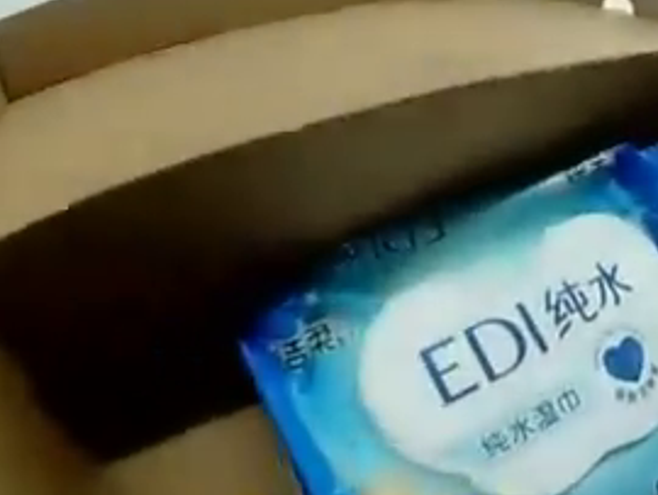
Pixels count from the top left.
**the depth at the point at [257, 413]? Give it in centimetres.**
15.7

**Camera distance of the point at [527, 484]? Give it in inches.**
4.8

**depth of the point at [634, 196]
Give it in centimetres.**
15.8

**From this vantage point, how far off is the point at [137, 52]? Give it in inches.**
8.5

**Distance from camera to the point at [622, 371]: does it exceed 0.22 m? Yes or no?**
No

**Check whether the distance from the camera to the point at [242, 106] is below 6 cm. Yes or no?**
No

